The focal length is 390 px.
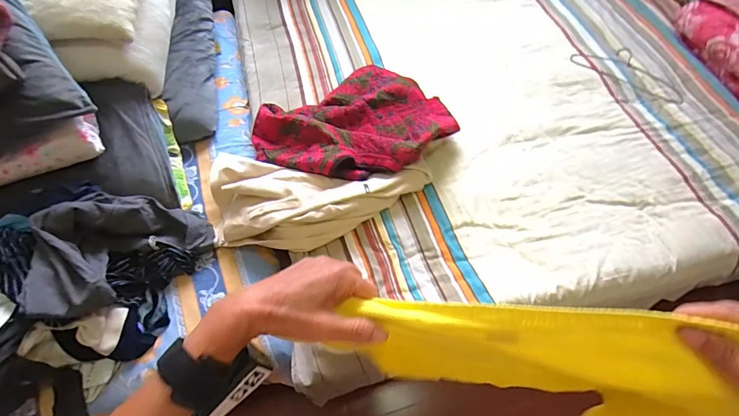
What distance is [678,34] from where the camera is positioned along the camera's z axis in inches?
49.89

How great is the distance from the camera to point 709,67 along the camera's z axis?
1215 millimetres

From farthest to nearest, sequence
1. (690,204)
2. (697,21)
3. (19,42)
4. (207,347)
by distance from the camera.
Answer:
(697,21) > (690,204) > (19,42) > (207,347)

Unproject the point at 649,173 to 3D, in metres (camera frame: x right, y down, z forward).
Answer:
(0.768, -0.096, 1.072)

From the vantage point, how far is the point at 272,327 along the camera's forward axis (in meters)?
0.304

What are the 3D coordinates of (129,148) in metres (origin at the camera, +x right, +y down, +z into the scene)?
(-0.591, -0.147, 0.962)

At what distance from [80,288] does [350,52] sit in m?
1.016

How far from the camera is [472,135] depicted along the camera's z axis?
1163mm

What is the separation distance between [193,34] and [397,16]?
71.4 centimetres

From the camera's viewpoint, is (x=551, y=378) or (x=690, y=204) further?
(x=690, y=204)

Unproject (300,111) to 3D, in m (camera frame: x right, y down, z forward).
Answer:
(-0.206, -0.289, 1.171)

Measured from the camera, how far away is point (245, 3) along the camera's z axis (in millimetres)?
1420

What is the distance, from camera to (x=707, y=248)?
38.26 inches

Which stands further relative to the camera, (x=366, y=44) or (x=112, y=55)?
(x=366, y=44)

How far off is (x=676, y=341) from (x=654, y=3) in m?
1.544

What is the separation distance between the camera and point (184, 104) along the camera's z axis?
113.2cm

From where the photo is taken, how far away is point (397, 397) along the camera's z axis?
50.84 inches

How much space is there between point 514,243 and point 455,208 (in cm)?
17.5

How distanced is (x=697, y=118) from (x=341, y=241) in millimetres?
1111

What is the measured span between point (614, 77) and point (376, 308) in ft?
4.181

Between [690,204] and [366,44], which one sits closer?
[690,204]

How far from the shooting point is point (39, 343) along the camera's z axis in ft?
2.643

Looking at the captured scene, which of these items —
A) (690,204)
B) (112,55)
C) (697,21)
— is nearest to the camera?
(112,55)
